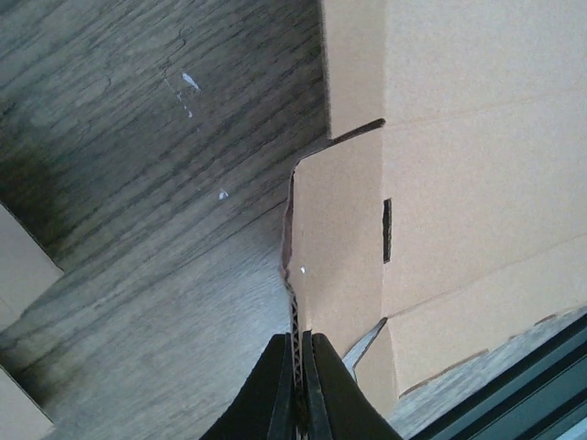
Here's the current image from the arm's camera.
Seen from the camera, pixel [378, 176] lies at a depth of 13.8 centimetres.
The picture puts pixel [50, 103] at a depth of 18.8 centimetres.
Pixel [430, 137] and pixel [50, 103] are 19.3 centimetres apart.
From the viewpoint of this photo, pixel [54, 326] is 20.3 centimetres away.
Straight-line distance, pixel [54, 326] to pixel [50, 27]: 16.2 centimetres.
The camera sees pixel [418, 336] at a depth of 18.2 centimetres.
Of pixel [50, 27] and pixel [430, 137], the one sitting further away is pixel [50, 27].
